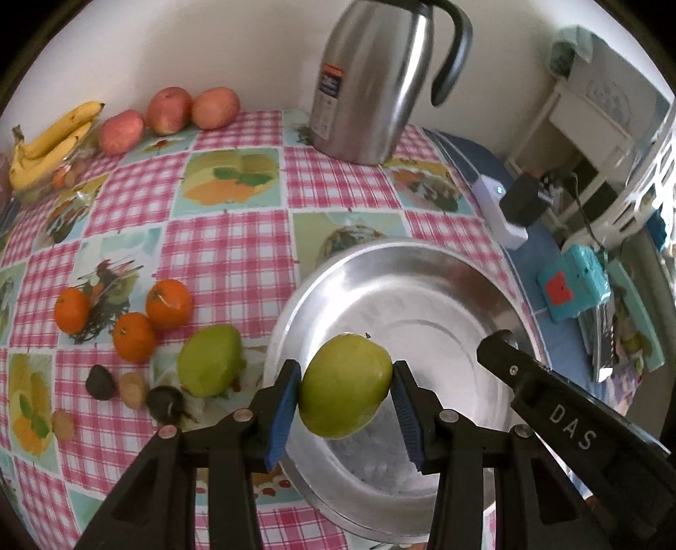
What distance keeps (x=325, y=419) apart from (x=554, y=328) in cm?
33.0

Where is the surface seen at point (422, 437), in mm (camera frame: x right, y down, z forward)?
(25, 44, 70)

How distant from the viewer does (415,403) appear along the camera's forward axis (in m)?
0.086

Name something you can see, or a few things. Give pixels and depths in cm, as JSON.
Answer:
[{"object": "green apple", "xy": [344, 385], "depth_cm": 10.1}, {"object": "steel bowl", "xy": [423, 262], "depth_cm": 21.8}]

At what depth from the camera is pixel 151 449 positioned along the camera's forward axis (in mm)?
53

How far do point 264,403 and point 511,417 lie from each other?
0.218 m

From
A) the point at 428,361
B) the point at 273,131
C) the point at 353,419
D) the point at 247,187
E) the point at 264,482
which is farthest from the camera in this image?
the point at 273,131

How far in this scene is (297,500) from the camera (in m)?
0.135

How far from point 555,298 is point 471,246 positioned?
0.141m

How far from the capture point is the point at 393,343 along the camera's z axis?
0.202 m

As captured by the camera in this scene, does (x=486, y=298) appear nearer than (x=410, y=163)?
Yes

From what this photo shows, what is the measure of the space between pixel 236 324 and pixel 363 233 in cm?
14.3

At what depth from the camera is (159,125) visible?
24.2cm

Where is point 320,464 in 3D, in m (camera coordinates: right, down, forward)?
(-0.014, 0.105, 0.140)

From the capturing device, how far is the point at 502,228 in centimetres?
28.1

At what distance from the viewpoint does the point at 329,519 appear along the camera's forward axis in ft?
0.353

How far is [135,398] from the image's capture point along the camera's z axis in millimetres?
122

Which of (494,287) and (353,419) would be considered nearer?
(353,419)
